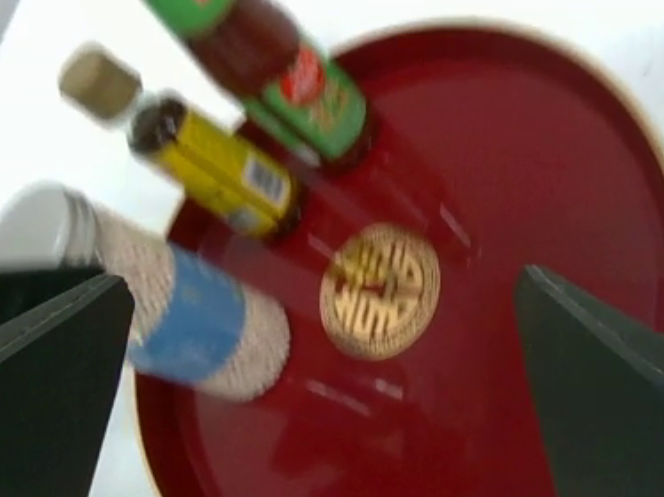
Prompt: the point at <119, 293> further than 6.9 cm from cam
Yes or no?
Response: Yes

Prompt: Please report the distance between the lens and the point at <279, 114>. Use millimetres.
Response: From where the picture was taken, the point at <279, 114> is about 359 mm away.

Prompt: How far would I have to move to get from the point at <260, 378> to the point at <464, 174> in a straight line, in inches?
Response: Going straight from the point at <260, 378> to the point at <464, 174> covers 6 in.

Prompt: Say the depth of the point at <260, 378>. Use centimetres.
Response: The point at <260, 378> appears at a camera distance of 37 cm.

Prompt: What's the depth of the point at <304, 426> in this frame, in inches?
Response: The range from the camera to the point at <304, 426> is 14 in.

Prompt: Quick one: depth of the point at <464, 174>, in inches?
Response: The range from the camera to the point at <464, 174> is 14 in.

